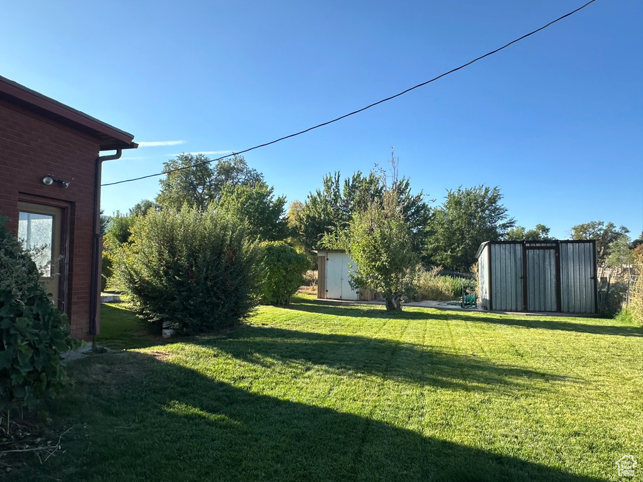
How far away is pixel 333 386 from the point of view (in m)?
4.70

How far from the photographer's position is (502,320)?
38.1ft

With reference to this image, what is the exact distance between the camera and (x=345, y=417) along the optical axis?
3.75 metres

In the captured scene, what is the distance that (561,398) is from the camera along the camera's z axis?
444 cm

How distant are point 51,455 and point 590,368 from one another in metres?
6.65

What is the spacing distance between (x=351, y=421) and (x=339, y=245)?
2111 cm

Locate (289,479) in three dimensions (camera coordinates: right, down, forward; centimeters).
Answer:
(-22, 163, 269)

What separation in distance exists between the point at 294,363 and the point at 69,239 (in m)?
3.99

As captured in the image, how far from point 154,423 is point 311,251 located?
28.6 metres

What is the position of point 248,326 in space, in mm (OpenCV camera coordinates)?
(-1668, 1971, 9031)

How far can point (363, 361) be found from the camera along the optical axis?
5926mm

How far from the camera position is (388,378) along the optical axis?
16.7 ft

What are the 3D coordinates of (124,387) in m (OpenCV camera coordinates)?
(-2.21, 1.64, 4.40)

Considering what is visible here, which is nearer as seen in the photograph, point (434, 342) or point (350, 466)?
point (350, 466)

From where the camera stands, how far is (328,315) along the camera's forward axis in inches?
450

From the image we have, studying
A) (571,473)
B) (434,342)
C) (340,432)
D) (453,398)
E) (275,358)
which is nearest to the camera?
(571,473)

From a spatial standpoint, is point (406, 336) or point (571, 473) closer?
point (571, 473)

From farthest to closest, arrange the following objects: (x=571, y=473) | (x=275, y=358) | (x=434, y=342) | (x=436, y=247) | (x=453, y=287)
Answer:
(x=436, y=247)
(x=453, y=287)
(x=434, y=342)
(x=275, y=358)
(x=571, y=473)

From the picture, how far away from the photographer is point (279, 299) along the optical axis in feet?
46.6

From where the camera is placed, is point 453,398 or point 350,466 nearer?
point 350,466

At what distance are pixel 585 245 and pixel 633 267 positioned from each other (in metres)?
1.93

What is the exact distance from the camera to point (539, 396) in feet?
14.7

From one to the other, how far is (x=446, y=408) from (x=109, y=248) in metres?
17.7
